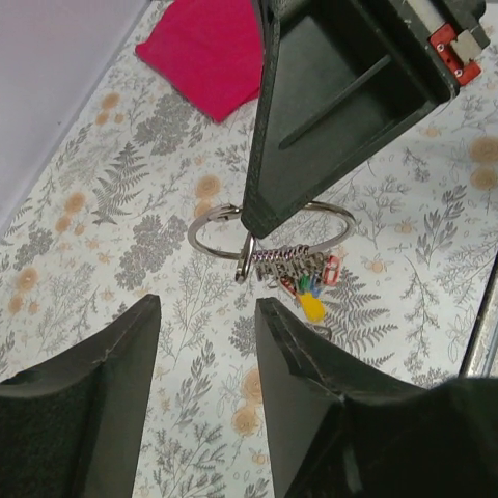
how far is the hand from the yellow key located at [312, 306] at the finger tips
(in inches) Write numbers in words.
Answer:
Thirteen inches
